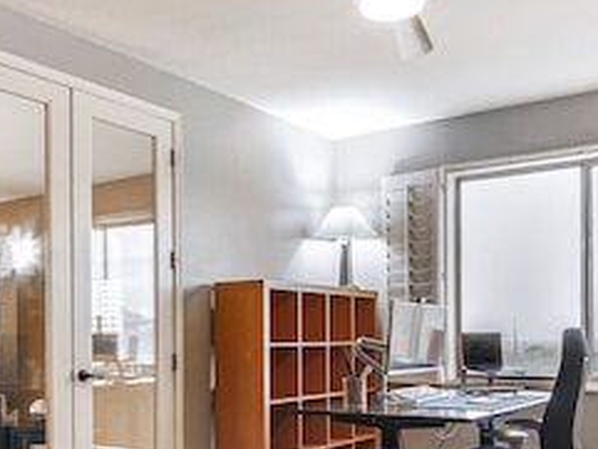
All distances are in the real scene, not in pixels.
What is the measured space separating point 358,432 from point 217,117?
2363 millimetres

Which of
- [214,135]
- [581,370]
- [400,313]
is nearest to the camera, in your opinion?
[581,370]

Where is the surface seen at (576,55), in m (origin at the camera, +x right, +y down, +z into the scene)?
(1.50, -0.88, 4.38)

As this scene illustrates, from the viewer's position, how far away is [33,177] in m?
3.62

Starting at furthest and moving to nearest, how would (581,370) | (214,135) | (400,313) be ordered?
(214,135) → (400,313) → (581,370)

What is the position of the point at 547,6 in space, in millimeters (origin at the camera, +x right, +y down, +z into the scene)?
(1129, -969, 3733)

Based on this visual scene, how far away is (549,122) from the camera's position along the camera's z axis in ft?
16.9

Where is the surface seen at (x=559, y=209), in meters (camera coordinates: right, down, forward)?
(1.70, -0.06, 5.13)

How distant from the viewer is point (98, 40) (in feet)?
13.2

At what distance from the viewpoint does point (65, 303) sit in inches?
144

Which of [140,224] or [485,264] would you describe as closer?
[140,224]

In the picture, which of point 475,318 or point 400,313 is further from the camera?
point 475,318

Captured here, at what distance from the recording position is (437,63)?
4456 millimetres

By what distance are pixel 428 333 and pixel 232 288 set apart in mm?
1172

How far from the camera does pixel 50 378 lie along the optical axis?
11.5ft

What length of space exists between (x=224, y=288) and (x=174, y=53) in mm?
1348

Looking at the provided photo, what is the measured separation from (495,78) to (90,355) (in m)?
2.86

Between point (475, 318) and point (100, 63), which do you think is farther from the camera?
point (475, 318)

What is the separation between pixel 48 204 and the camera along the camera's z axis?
12.0ft

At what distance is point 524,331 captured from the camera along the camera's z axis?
5.11 metres

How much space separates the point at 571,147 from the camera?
5017 millimetres

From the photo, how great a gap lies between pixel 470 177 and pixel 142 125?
93.6 inches

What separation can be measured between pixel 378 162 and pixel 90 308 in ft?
9.01
